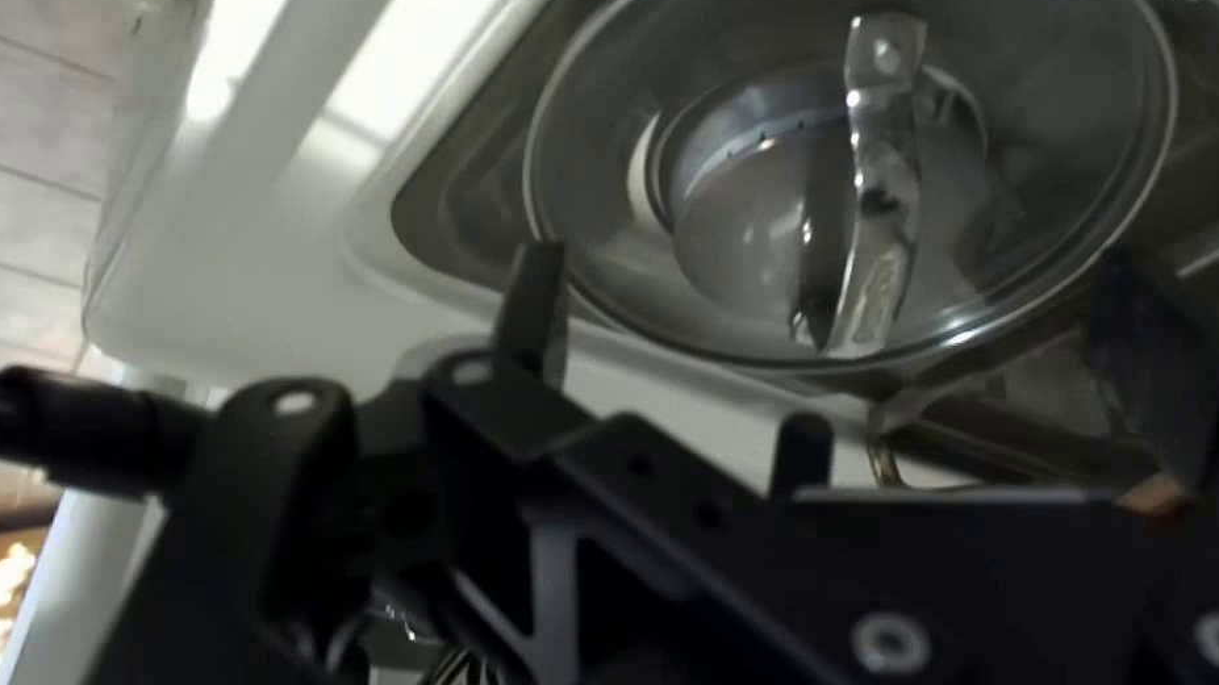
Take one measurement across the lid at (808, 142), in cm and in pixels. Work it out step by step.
Physical size ≈ 17.7 cm
Edges: (526, 191), (1174, 79)
Apparent size = sqrt((1174 - 526)^2 + (191 - 79)^2) = 658 px
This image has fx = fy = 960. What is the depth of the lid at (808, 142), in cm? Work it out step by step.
Depth = focal length * physical size / apparent size = 960 * 17.7 / 658 = 25.8 cm
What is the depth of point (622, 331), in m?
0.34
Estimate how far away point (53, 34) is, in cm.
163.7
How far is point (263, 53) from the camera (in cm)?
21.9
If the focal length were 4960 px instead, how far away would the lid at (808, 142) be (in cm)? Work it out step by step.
Depth = focal length * physical size / apparent size = 4960 * 17.7 / 658 = 133.4 cm
